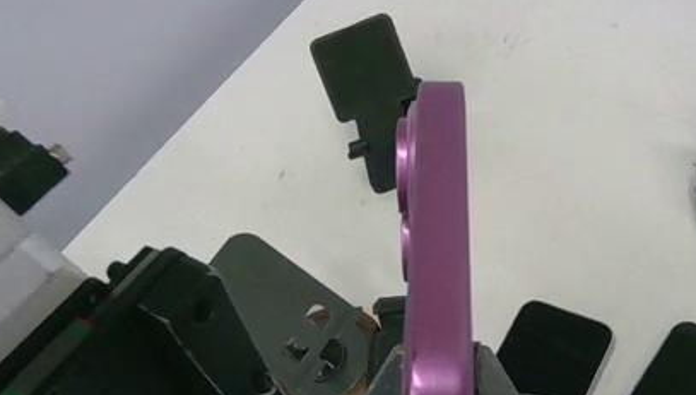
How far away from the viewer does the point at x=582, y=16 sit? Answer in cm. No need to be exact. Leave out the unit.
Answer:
67
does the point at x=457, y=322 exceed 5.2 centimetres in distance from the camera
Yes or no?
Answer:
yes
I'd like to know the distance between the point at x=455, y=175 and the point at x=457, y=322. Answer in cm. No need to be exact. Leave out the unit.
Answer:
3
